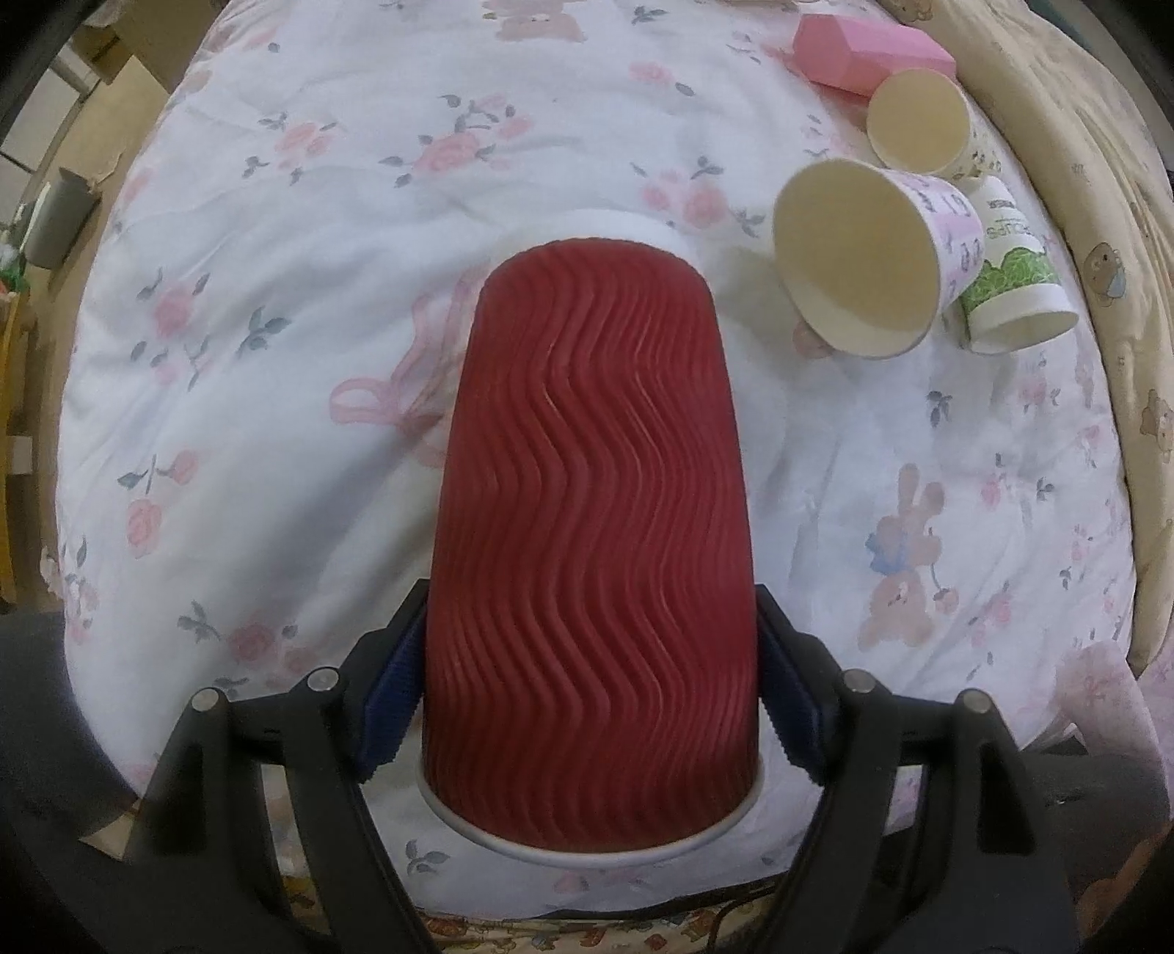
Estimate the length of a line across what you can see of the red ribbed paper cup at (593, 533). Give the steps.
Actual size ≈ 6.4 cm
Opposite edges: (436, 533), (748, 533)
Size in pixels = 748 - 436 = 312 px
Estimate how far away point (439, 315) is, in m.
0.129
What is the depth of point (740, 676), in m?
0.077
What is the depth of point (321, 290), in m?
0.122
